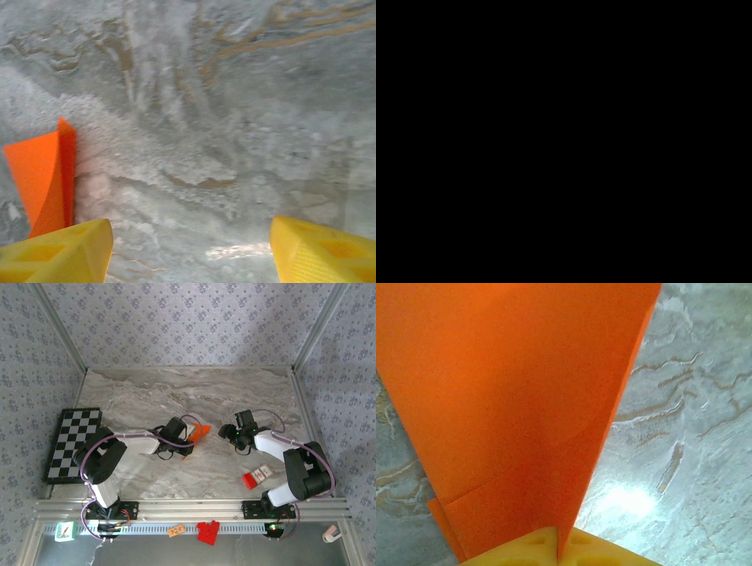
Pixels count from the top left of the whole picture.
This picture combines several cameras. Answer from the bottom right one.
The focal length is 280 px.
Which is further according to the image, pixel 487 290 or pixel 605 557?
pixel 487 290

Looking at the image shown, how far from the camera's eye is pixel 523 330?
95 mm

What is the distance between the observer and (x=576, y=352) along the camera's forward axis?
100 mm

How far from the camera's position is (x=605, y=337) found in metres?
0.105

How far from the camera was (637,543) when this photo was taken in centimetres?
11.5

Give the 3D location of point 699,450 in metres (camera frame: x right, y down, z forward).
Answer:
(0.063, 0.012, 0.133)

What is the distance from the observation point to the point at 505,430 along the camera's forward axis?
9.2 cm

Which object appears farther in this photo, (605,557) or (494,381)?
(494,381)

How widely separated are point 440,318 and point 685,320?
0.109m

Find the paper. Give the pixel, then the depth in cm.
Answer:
(512, 386), 9.3 cm

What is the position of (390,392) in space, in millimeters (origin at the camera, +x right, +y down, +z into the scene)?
(-51, -10, 81)

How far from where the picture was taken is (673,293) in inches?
5.28

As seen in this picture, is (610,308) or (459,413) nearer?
(459,413)

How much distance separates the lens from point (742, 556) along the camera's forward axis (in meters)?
0.139

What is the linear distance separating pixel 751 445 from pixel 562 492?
0.114m

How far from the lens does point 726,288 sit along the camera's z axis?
0.150 meters

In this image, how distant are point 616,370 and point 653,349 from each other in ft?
0.103

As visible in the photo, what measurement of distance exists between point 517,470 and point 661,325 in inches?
3.60
